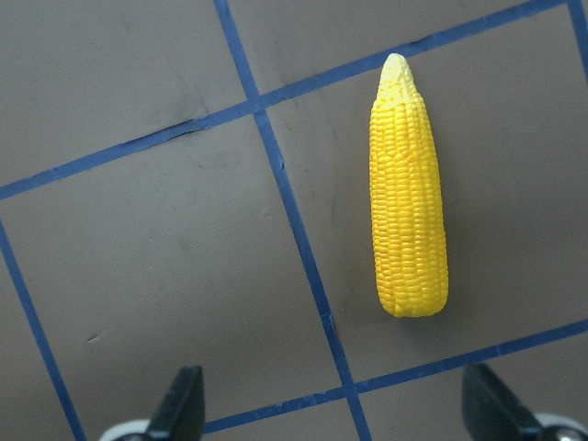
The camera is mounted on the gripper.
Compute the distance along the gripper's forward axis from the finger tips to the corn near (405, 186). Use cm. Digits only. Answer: 12.9
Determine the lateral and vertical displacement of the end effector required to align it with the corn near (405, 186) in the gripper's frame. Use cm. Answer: 6.0 to the right, 6.8 up
